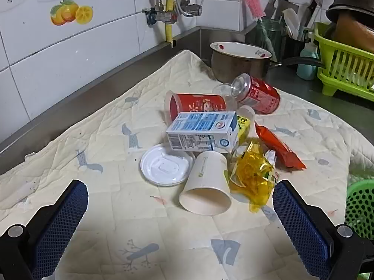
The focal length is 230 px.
For the red can at [257, 95] and the orange wrapper at [279, 147], which is farther from the camera? Answer in a sentence. -> Of the red can at [257, 95] and the orange wrapper at [279, 147], the one with the larger depth is the red can.
What's the distance to the blue milk carton at [203, 131] from the camera position? Answer in a sentence. -> In camera coordinates, the blue milk carton at [203, 131] has a depth of 356 mm.
How far away from the viewer does the yellow wrapper at [253, 175] sit? Answer in a sentence. -> The yellow wrapper at [253, 175] lies at roughly 315 mm from the camera.
What is the distance between the camera and the green dish rack at [369, 66]? Answer in a sentence. -> Judging by eye, the green dish rack at [369, 66] is 480 mm from the camera.
